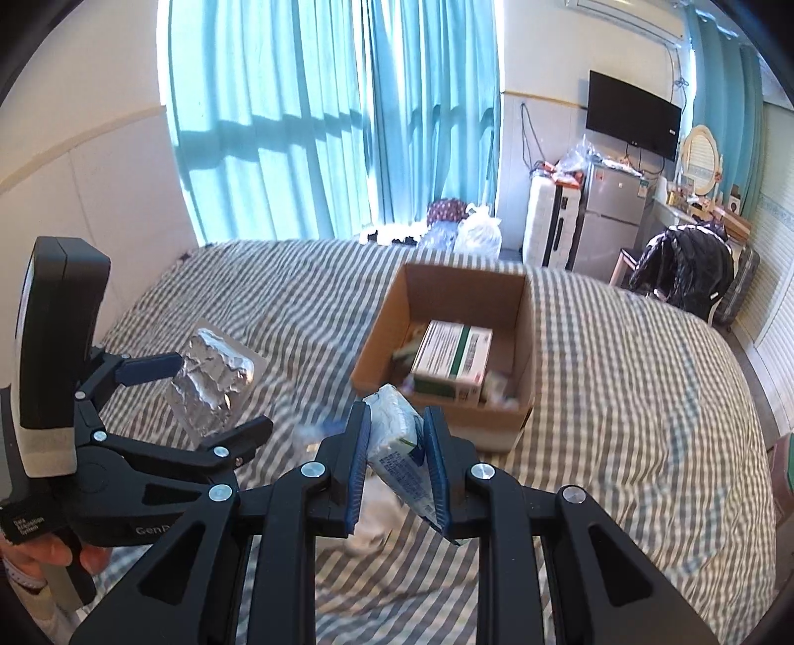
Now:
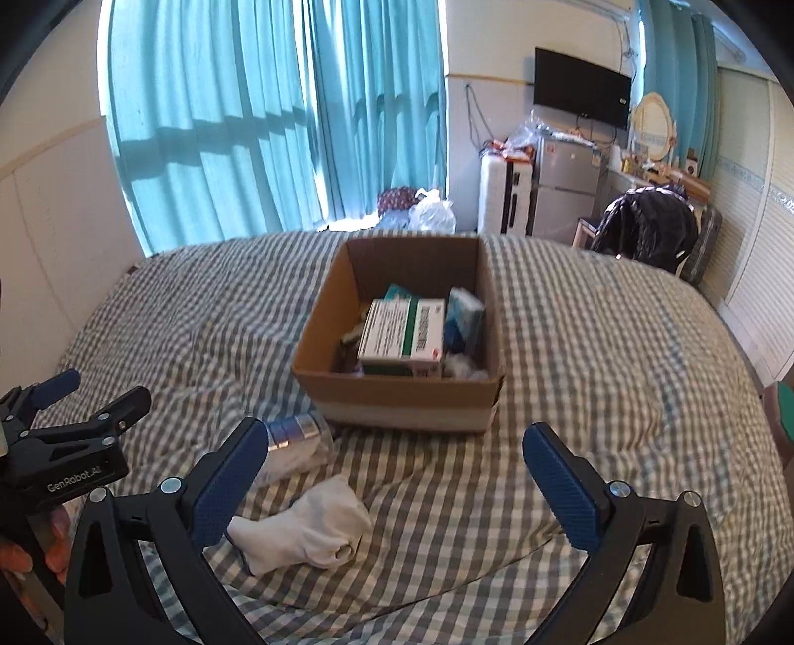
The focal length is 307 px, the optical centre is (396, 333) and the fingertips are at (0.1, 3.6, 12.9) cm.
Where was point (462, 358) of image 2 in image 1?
[499, 386]
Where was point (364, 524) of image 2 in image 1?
[397, 519]
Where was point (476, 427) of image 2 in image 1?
[502, 448]
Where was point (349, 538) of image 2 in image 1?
[383, 529]
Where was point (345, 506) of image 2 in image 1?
[384, 502]
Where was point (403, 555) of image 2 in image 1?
[425, 550]
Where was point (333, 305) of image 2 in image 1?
[389, 322]
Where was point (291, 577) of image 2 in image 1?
[324, 558]
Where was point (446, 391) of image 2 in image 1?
[481, 414]
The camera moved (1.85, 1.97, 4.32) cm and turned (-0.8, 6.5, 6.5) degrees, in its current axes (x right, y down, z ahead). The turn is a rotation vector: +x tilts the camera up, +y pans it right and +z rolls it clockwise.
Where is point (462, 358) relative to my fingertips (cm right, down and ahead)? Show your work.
Match in image 1: (499, 386)
Lens distortion: too large to triangulate
Depth by eye ≈ 32.6 cm
Right of the camera ≈ 7.1 cm
Down from the camera ≈ 2.8 cm
From the fingertips = (right, down, depth) − fingertips = (7.1, 2.8, 32.6) − (0.1, 3.6, 12.9) = (7.0, -0.8, 19.7) cm
Between the fingers? no
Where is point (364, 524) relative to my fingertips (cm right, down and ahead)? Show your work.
Match in image 1: (397, 519)
Lens distortion: too large to triangulate
Depth by eye ≈ 21.1 cm
Right of the camera ≈ -2.6 cm
Down from the camera ≈ 15.4 cm
From the fingertips = (right, down, depth) − fingertips = (-2.6, 15.4, 21.1) − (0.1, 3.6, 12.9) = (-2.7, 11.8, 8.2) cm
Between the fingers? no
